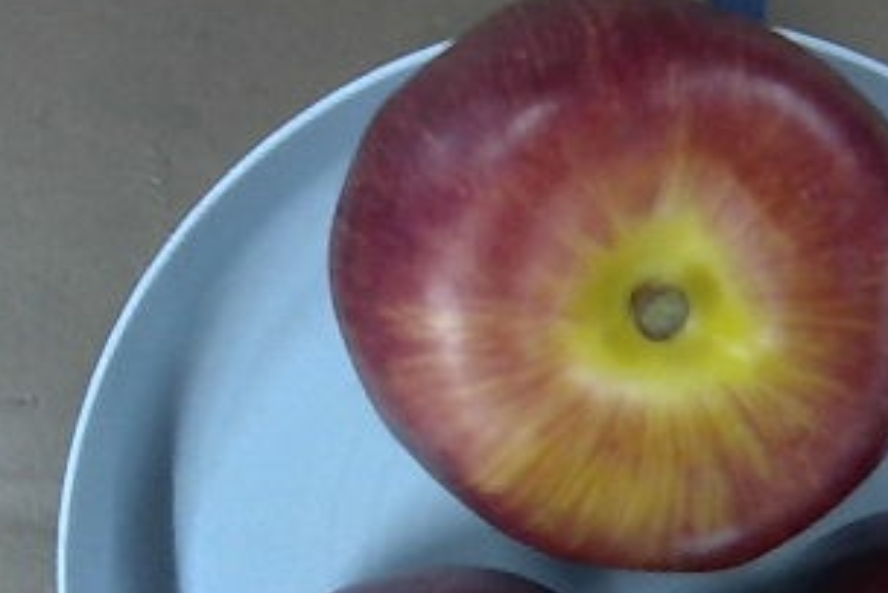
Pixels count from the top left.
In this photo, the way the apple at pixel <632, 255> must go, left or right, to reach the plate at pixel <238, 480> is left.
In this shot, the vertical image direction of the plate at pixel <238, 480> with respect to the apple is down.
